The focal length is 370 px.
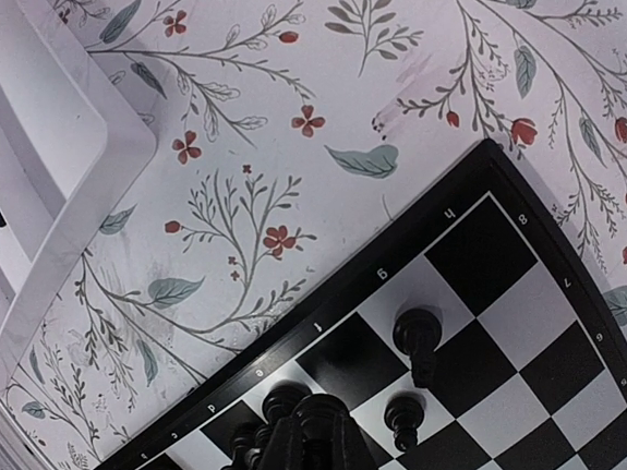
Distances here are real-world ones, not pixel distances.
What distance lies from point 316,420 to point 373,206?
84 mm

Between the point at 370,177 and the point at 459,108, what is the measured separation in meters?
0.046

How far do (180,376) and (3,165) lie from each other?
15.5 centimetres

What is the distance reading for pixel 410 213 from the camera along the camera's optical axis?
0.127m

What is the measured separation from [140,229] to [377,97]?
0.396 feet

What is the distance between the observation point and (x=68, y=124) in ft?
0.531

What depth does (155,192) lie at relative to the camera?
0.521ft

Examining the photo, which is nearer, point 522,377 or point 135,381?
point 522,377

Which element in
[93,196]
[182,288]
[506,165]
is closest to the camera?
[506,165]

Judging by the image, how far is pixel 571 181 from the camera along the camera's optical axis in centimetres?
12.8

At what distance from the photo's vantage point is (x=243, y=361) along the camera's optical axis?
0.469 feet

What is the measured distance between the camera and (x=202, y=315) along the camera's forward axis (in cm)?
16.2

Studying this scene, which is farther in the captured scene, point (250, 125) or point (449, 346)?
point (250, 125)

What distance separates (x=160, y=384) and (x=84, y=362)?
5.5cm

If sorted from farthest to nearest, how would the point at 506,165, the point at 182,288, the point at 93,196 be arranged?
the point at 182,288 → the point at 93,196 → the point at 506,165

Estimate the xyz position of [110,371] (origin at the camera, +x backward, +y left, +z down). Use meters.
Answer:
(-0.176, 0.113, 0.075)

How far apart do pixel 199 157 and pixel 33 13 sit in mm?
124

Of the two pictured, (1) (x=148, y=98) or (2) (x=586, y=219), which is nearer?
(2) (x=586, y=219)

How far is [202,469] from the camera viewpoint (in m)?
0.155

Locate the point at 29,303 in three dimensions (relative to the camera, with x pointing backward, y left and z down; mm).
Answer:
(-153, 148, 35)

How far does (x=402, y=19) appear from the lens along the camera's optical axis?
0.133 meters

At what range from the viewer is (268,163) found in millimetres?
149

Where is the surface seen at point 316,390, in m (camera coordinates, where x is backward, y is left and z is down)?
(-0.139, -0.001, 0.061)
